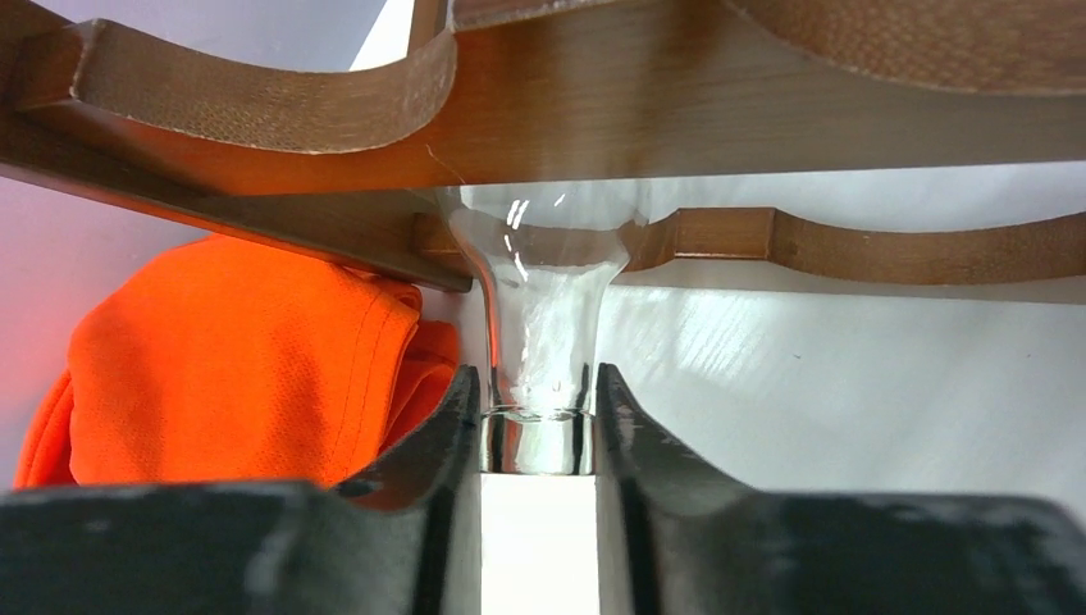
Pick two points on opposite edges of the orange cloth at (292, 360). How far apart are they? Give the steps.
True span ≈ 14.4 cm
Opposite edges: (67, 362), (457, 360)
Span in the image = √((457 − 67)² + (362 − 360)²) = 390 px
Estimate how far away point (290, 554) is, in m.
0.036
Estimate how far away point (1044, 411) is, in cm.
15.2
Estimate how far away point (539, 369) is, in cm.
12.0
